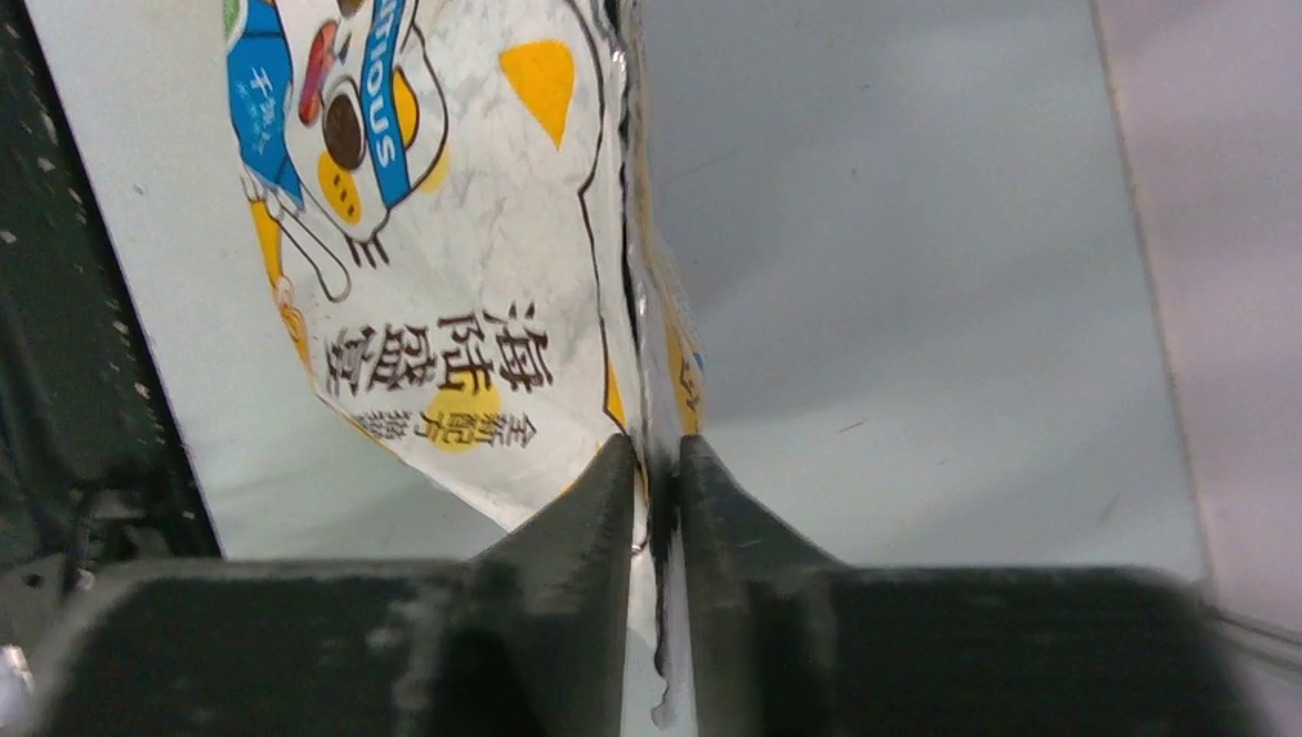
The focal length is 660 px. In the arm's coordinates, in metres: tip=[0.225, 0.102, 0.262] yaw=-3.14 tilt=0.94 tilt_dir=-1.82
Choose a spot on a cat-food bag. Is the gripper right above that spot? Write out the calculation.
Cat-food bag: at (476, 292)
Spot straight below the gripper: (519, 404)
Gap right in the picture ≈ -0.036 m
Gap up in the picture ≈ 0.039 m
Picture right, in the arm's axes = (cos(yaw), sin(yaw)) = (cos(-3.14), sin(-3.14)) = (-1.000, -0.002)
Picture up, in the arm's axes = (-sin(yaw), cos(yaw)) = (0.002, -1.000)
Move = gap right × picture right + gap up × picture up = -0.036 × (-1.000, -0.002) + 0.039 × (0.002, -1.000) = (0.036, -0.039) m
Target = tip + move = (0.225, 0.102) + (0.036, -0.039) = (0.261, 0.063) m
Distance to move = √(0.036² + (-0.039)²) = 0.053 m
Lined up (within 0.02 m)? 0.053 ≥ 0.02, so no
